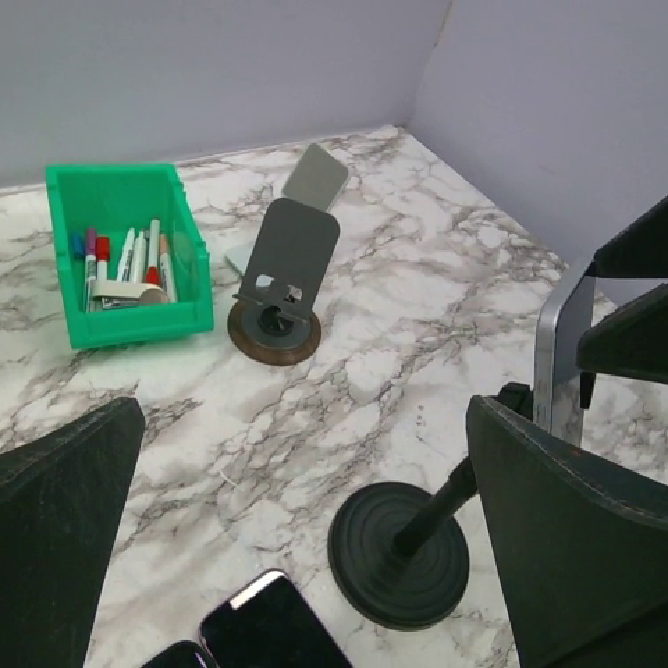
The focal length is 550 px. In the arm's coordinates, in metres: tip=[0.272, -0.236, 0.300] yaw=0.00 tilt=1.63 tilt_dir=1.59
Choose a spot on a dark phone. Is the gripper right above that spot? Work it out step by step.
Dark phone: pixel (187, 647)
Spot straight below the gripper: (214, 665)
Offset right in the picture: about -0.019 m
Offset up in the picture: about 0.006 m
Picture right, in the arm's axes = (cos(yaw), sin(yaw)) = (cos(0.00), sin(0.00)) = (1.000, 0.000)
Picture up, in the arm's axes = (-sin(yaw), cos(yaw)) = (0.000, 1.000)
Move = offset right * picture right + offset up * picture up = -0.019 * (1.000, 0.000) + 0.006 * (0.000, 1.000) = (-0.019, 0.006) m
Target = tip + move = (0.272, -0.236) + (-0.019, 0.006) = (0.253, -0.230) m
Length of the move = sqrt((-0.019)^2 + 0.006^2) = 0.01992 m
Lined up (within 0.02 m)? 0.01992 < 0.02, so yes
